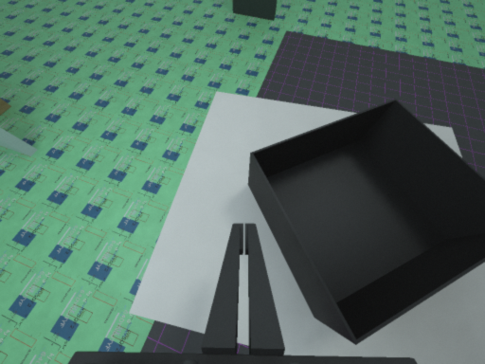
**Question:** hmm, the bin at (370, 215)... left of my hand or right?
**Answer:** right

**Question:** Sideways move to line up with the point at (276, 88), please. Answer in inches.
**Answer:** right by 2.4 in

**Question:** How far across, left or right, is the point at (254, 220) from the jaws, in inches?
**Answer:** right by 0.5 in

